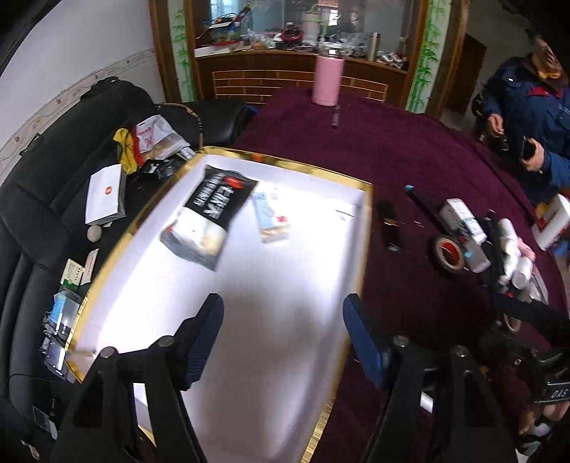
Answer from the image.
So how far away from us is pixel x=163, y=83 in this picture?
around 1.004m
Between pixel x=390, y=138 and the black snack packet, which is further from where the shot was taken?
pixel x=390, y=138
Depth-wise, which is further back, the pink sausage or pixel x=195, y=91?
not found
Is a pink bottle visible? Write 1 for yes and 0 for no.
1
